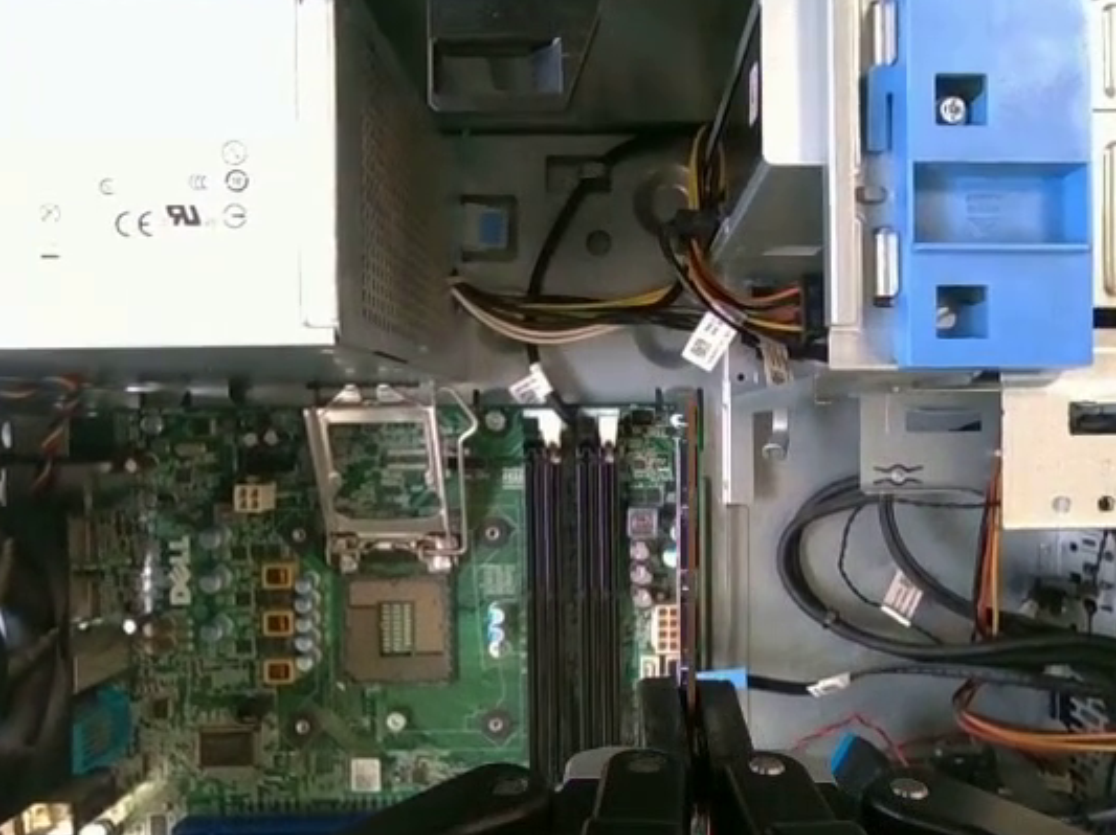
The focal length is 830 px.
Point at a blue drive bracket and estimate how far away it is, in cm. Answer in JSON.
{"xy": [980, 103], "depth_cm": 16.9}
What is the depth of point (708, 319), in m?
0.292
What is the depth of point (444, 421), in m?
0.312
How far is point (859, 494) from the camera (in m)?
0.322
